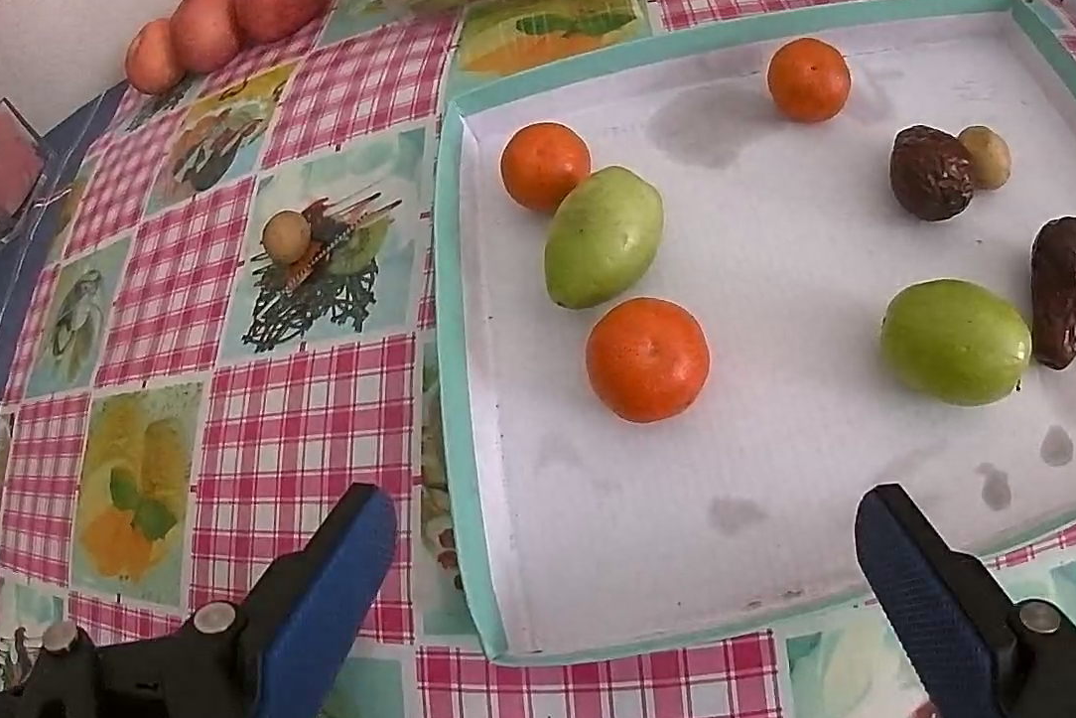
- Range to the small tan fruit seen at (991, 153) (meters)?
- 0.201 meters
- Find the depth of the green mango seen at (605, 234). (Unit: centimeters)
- 20.1 centimeters
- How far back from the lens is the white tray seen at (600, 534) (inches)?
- 7.5 inches
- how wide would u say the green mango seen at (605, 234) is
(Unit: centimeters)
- 3.7 centimeters
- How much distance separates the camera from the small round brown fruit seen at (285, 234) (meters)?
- 0.260 meters
